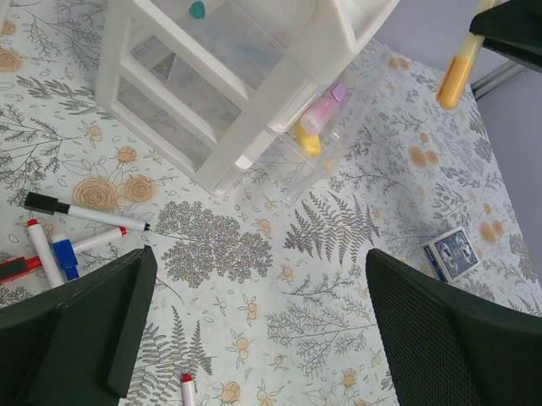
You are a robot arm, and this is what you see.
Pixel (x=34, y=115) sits 33.8 cm from the camera.
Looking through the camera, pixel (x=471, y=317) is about 7.7 cm away.
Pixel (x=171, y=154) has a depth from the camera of 38.1 cm.
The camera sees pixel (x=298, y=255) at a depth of 42.4 cm.
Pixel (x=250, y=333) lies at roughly 36.1 cm from the camera.
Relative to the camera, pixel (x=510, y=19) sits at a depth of 28.9 cm.
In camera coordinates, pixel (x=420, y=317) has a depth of 9.7 cm.
